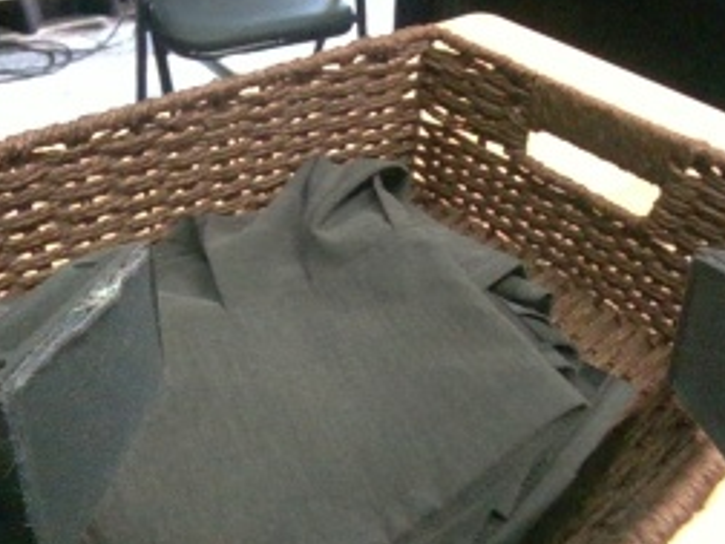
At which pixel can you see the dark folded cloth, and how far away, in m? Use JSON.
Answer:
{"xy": [326, 390], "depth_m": 0.267}

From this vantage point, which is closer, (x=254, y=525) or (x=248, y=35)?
(x=254, y=525)

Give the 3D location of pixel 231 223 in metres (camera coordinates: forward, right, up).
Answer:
(0.329, -0.069, 0.026)

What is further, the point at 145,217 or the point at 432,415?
the point at 145,217

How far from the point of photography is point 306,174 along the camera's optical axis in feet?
1.170

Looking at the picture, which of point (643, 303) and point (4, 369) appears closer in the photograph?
point (4, 369)

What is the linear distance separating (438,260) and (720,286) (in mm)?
214

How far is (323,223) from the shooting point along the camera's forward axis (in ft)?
1.033

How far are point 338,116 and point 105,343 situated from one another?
306 mm

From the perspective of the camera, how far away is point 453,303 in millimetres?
290

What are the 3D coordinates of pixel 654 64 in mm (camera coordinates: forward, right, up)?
(1434, 677, 480)

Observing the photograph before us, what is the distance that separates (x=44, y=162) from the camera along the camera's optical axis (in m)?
0.268

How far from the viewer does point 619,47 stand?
1.487m

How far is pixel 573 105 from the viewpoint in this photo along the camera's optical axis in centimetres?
32.4

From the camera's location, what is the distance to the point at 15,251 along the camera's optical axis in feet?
0.927

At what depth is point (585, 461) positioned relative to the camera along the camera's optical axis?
0.884 feet

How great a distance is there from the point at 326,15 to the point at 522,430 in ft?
3.539
